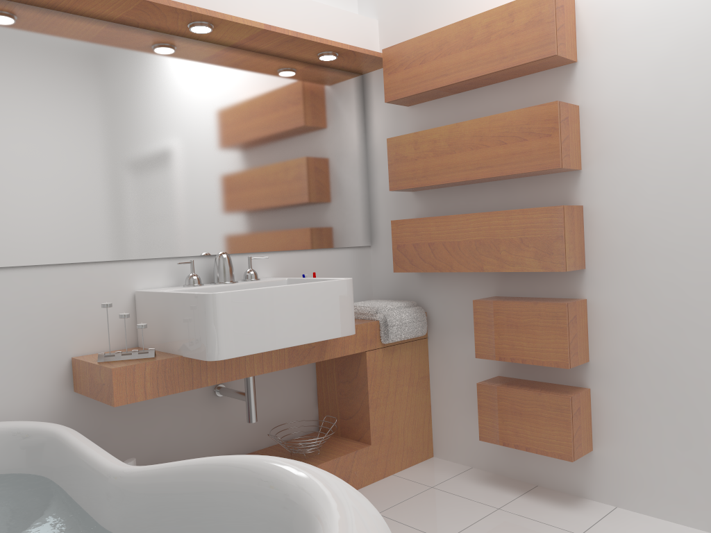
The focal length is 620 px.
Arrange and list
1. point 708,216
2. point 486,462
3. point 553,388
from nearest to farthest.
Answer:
1. point 708,216
2. point 553,388
3. point 486,462

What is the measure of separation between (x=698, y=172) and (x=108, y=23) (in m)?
2.16

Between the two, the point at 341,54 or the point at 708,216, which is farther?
the point at 341,54

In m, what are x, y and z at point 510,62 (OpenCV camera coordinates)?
(0.60, -0.79, 2.37)

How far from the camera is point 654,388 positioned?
222 centimetres

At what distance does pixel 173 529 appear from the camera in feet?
4.28

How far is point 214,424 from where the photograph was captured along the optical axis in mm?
2577

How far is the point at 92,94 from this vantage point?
2236 mm

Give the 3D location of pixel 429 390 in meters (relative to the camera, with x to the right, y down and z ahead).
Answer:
(0.36, 0.60, 2.98)

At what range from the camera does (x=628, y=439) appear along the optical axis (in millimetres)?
2300

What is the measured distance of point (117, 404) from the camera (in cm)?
193

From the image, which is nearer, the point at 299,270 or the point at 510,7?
the point at 510,7

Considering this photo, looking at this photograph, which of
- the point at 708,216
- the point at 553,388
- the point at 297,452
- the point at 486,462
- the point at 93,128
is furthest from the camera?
the point at 486,462

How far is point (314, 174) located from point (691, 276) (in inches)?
65.3

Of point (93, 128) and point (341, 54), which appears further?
point (341, 54)

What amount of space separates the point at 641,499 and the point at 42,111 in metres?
2.56

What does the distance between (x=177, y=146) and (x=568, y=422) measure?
6.07ft

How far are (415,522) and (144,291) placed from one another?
4.37ft

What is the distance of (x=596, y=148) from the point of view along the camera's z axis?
231 cm

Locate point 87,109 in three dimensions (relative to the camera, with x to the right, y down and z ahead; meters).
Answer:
(-0.97, -0.57, 2.22)

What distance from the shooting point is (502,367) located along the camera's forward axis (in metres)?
2.68

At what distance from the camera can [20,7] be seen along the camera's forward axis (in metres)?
2.08

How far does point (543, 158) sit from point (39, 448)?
1.94 meters
